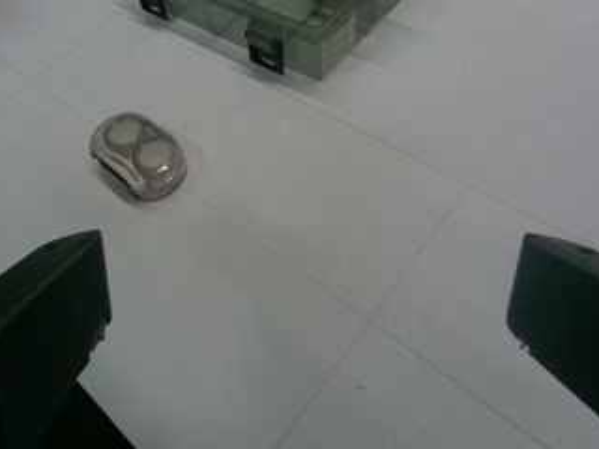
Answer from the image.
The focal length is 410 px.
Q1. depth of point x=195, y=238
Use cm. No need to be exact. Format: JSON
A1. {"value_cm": 22}

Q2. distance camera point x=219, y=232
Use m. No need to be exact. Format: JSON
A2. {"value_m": 0.22}

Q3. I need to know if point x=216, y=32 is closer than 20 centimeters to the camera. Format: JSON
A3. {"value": false}

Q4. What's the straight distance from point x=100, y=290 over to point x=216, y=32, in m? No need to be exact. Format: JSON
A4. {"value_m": 0.27}

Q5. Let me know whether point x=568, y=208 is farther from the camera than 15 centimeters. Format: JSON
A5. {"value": true}

